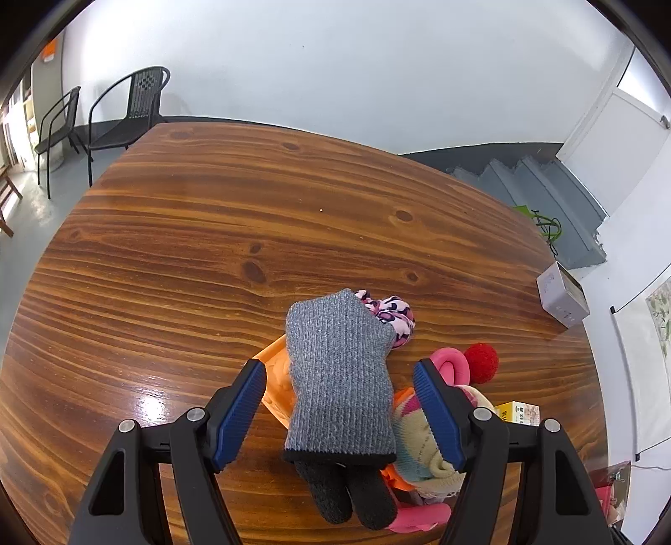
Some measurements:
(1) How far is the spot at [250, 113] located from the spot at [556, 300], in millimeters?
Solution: ~1850mm
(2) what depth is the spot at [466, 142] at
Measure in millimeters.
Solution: ~1376mm
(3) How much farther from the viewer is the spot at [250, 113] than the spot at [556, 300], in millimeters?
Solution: ~1009mm
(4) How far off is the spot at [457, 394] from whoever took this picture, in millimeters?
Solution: ~83mm
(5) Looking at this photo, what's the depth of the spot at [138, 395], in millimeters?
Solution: ~148mm
